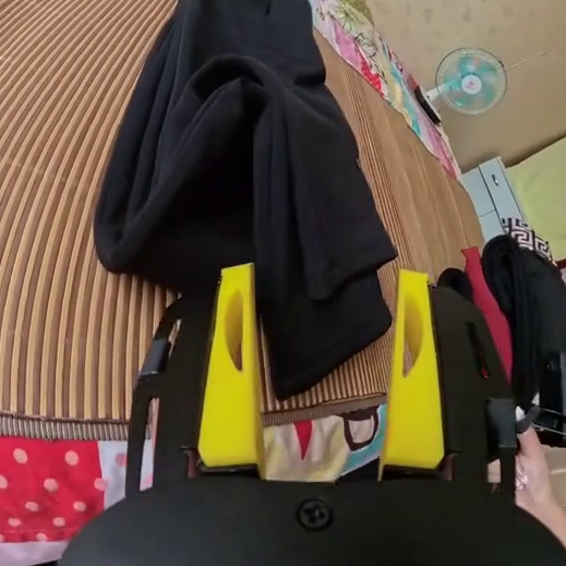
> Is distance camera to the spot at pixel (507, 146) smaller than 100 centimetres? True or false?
false
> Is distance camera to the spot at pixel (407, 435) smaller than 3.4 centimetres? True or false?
false
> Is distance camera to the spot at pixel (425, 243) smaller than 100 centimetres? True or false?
true
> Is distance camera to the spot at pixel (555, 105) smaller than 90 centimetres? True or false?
false
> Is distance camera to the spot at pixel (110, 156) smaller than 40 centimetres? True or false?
true
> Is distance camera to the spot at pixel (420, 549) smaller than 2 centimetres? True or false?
false
